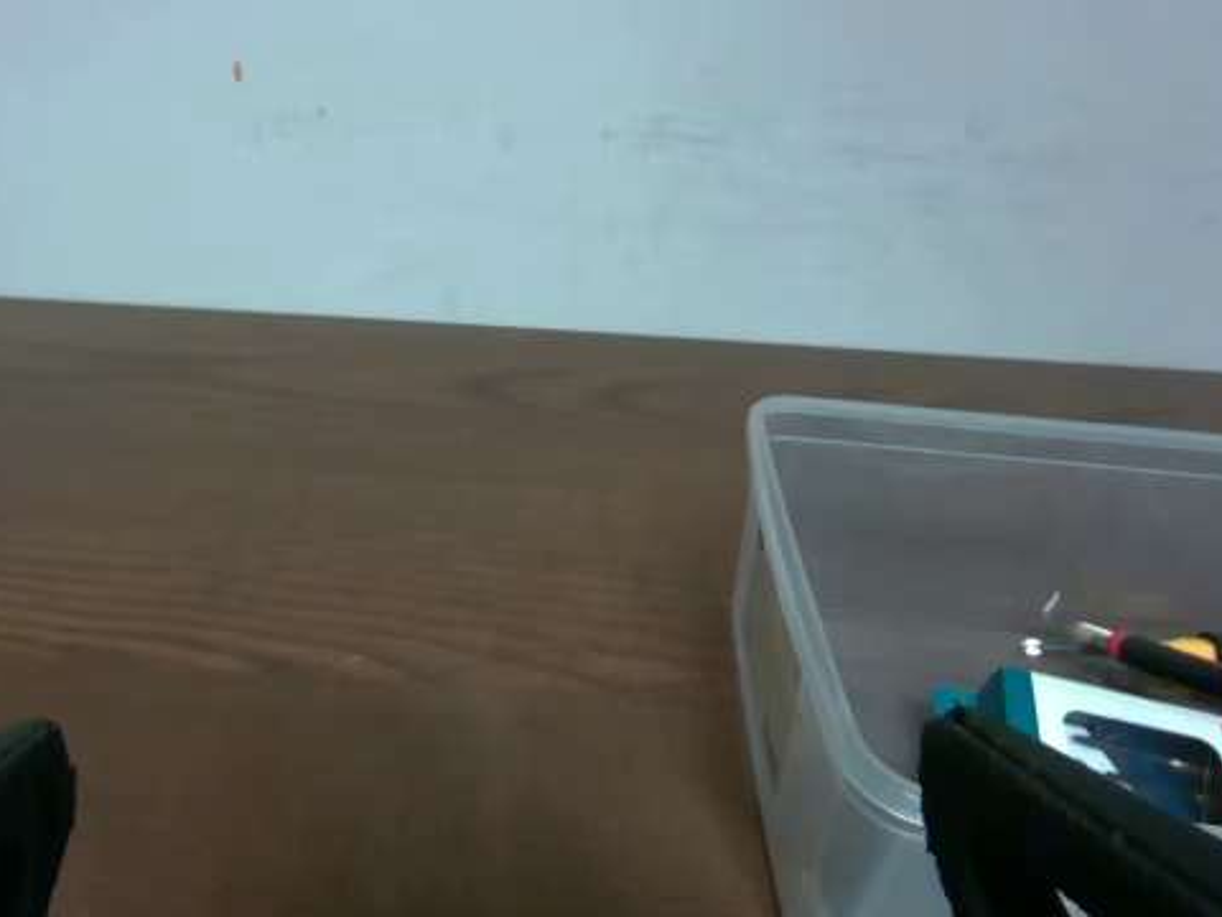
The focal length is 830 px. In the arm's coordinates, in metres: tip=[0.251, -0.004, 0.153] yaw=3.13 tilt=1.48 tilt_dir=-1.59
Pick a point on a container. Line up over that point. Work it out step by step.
Container: pixel (938, 518)
Going straight down, the gripper lands: below the picture
Error right in the picture ≈ 0.184 m
Error up in the picture ≈ 0.224 m
Picture right, in the arm's axes = (cos(yaw), sin(yaw)) = (cos(3.13), sin(3.13)) = (-1.000, 0.012)
Picture up, in the arm's axes = (-sin(yaw), cos(yaw)) = (-0.012, -1.000)
Move = error right × picture right + error up × picture up = 0.184 × (-1.000, 0.012) + 0.224 × (-0.012, -1.000) = (-0.187, -0.222) m
New position = tip + move = (0.251, -0.004) + (-0.187, -0.222) = (0.064, -0.226) m
Distance to move = √((-0.187)² + (-0.222)²) = 0.290 m
Lined up before the move (within 0.02 m)? 0.290 ≥ 0.02, so no
